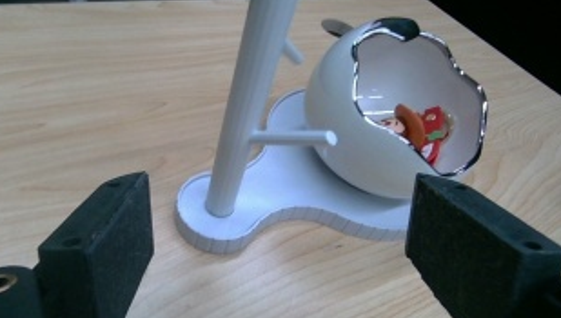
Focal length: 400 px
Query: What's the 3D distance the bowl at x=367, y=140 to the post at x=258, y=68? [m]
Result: 0.098 m
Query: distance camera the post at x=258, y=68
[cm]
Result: 18.3 cm
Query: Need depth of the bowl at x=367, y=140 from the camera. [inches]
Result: 9.9 in
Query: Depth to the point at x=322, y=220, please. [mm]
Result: 295 mm
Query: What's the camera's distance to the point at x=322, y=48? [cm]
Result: 48.4 cm
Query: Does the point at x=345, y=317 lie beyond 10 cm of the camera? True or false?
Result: true
